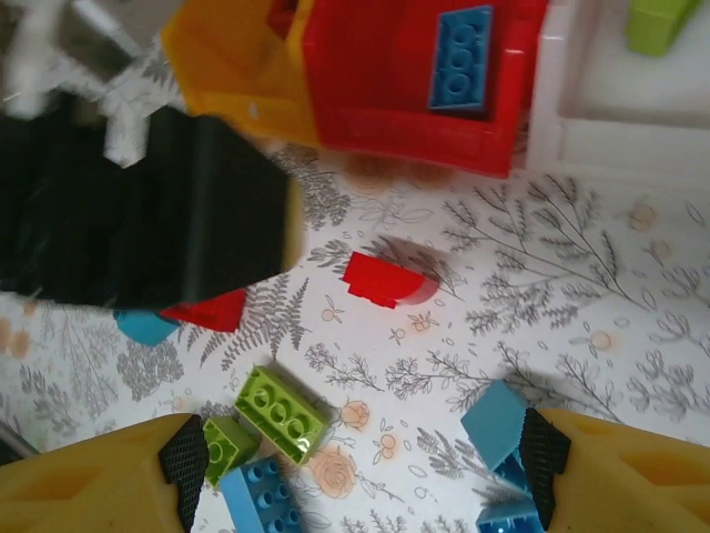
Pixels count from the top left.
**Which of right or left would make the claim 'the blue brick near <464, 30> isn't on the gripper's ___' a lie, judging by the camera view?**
Right.

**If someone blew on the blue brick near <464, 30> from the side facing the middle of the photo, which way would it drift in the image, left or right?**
Right.

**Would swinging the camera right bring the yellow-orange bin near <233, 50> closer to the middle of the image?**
No.

